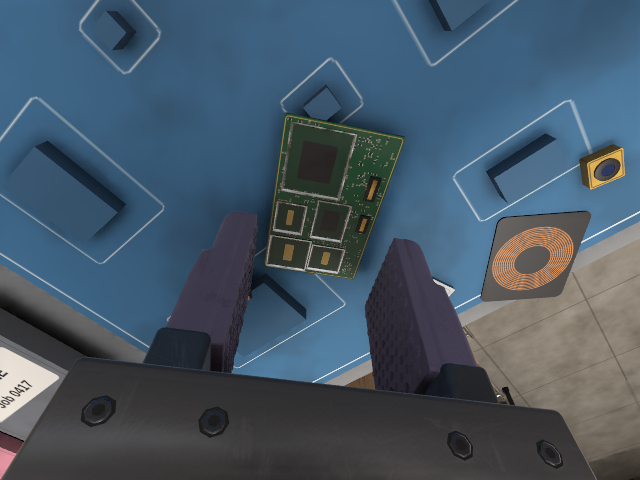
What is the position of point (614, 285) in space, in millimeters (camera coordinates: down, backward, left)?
(158, -1198, -1025)

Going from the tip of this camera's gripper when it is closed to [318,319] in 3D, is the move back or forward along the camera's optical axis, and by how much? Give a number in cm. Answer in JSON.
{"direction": "forward", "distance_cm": 4.0}

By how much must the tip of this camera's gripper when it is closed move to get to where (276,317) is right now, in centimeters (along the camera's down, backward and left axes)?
(2.7, -2.9, 1.9)

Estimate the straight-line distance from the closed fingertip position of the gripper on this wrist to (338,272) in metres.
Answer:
0.025

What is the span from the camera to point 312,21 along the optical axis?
105mm

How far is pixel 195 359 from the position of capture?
6.9cm

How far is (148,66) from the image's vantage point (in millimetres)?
110

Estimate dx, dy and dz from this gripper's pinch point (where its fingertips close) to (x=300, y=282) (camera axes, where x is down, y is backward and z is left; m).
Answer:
(0.010, -0.027, 0.008)

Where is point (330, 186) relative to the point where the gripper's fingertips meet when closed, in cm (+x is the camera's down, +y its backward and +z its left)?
(-2.9, 0.4, -0.5)

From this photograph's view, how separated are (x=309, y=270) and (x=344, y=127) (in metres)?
0.066

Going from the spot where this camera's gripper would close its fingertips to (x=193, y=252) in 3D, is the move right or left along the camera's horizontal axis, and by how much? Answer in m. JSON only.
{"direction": "left", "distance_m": 0.053}

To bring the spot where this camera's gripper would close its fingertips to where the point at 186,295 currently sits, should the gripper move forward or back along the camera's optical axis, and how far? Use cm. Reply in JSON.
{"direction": "back", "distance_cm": 4.8}

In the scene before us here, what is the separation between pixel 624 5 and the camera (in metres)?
0.104

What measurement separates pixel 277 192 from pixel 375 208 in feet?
0.125

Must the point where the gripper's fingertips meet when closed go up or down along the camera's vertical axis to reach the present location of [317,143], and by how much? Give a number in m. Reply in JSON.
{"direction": "up", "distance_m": 0.042}

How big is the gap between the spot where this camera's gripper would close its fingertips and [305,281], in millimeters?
29

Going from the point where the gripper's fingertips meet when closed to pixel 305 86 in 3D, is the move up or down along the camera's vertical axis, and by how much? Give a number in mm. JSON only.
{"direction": "up", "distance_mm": 60}

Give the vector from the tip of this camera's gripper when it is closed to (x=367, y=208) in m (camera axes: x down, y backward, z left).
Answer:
(-0.022, -0.002, -0.020)

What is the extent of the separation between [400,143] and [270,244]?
0.213ft

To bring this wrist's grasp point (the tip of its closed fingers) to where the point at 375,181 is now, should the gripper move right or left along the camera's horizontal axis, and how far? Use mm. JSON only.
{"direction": "right", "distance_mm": 21}
